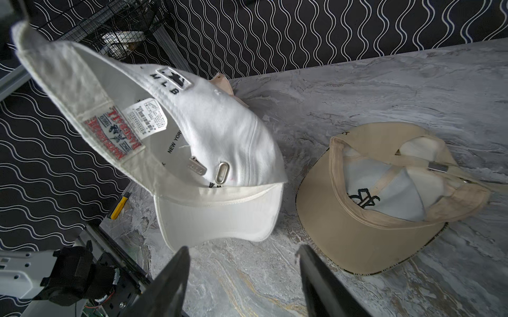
The white cap located at (220,117) is located 0.130 m from the end effector's fingertips.
The distance separating the beige cap located at (357,233) from the fingertips is 0.285 m.
